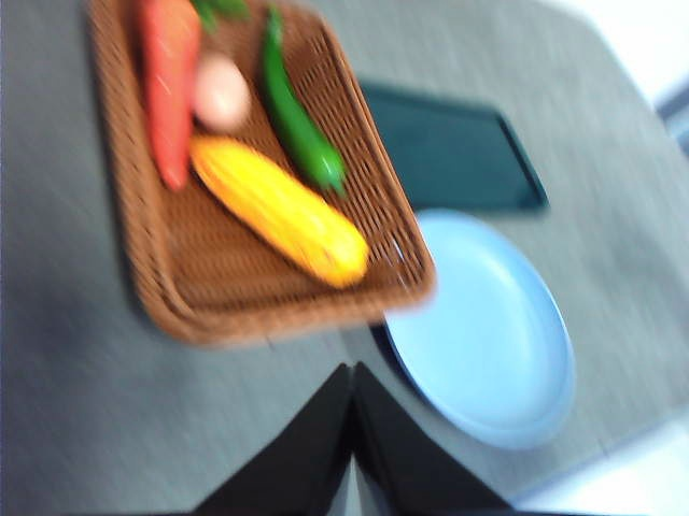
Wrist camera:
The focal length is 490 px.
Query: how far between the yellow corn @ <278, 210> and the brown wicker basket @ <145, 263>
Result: Estimated: 0.10 m.
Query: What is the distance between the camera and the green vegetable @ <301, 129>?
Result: Maybe 0.39 m.
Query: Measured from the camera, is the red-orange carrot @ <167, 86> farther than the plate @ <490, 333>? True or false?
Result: false
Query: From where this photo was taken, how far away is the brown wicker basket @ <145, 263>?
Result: Approximately 0.25 m.
